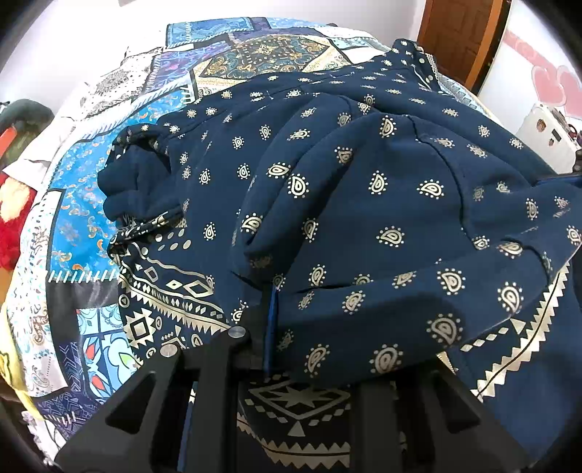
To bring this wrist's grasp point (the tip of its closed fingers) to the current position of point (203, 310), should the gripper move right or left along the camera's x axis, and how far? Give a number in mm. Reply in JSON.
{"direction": "left", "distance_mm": 58}

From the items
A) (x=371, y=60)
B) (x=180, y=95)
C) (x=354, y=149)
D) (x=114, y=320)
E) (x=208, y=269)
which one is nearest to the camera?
(x=354, y=149)

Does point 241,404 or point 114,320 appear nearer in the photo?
point 241,404

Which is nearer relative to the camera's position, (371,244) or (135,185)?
(371,244)

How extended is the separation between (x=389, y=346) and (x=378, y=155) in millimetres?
79

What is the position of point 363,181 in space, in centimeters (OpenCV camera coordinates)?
(3.2, -2.4, 9.3)

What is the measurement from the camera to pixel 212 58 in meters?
0.26

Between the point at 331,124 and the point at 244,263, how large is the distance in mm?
85

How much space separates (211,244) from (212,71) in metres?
0.29

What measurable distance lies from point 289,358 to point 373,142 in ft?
0.33

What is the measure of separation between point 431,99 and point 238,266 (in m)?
0.17

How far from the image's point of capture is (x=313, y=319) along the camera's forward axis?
74mm

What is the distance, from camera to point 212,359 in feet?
0.20

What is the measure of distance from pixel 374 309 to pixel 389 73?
23.3cm

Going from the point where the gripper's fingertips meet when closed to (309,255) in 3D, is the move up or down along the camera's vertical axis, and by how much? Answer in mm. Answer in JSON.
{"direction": "up", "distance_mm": 26}

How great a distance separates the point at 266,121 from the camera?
5.50 inches

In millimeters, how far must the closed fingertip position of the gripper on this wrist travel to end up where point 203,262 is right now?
59

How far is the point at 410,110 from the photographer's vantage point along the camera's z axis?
0.12 meters

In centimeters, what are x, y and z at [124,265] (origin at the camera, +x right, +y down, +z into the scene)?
(-15.7, 2.9, 16.6)

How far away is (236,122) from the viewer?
152 millimetres

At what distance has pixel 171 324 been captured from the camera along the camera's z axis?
148 mm

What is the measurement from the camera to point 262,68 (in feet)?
0.80

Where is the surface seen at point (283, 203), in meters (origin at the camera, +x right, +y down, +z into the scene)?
(-0.003, -0.013, 0.091)

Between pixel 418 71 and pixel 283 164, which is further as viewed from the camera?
pixel 418 71

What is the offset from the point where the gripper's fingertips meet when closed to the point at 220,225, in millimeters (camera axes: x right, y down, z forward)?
(-45, -41, 5)

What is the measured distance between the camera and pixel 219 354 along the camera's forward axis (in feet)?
0.21

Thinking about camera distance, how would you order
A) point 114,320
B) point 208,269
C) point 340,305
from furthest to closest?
point 114,320
point 208,269
point 340,305
